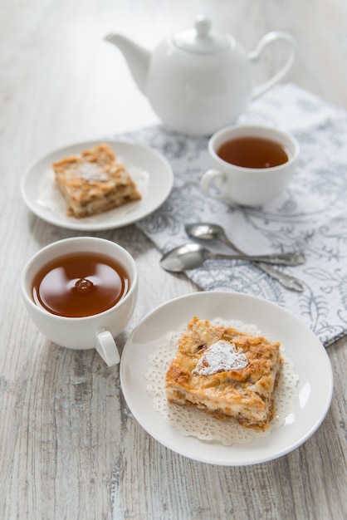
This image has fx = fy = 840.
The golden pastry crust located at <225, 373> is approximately 0.083 metres in width.
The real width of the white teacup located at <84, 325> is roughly 0.092 metres.
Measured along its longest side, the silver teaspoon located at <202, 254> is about 0.125 metres.
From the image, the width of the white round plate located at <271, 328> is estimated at 0.172 metres.
